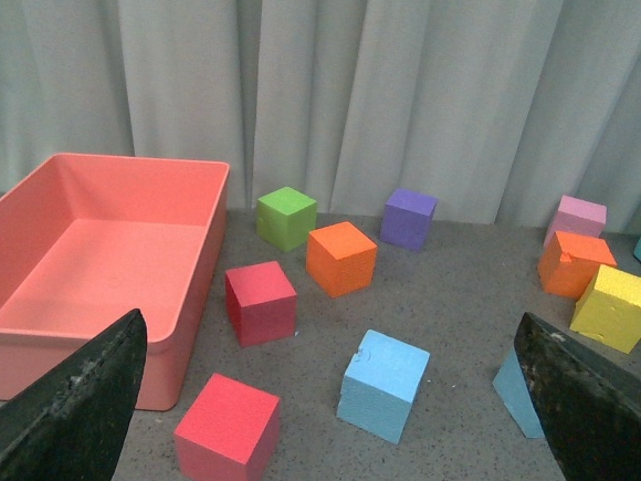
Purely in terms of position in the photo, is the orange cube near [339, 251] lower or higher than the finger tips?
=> Higher
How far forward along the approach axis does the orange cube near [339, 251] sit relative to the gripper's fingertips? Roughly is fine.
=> ~36 cm
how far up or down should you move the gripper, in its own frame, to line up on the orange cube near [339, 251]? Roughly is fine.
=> Down by 20 cm
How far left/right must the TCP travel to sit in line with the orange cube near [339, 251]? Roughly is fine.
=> Right by 5 cm
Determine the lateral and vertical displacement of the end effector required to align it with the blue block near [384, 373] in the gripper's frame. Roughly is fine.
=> Right by 7 cm, down by 21 cm
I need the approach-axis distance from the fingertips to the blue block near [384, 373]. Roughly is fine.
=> ~19 cm
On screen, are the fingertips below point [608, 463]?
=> No
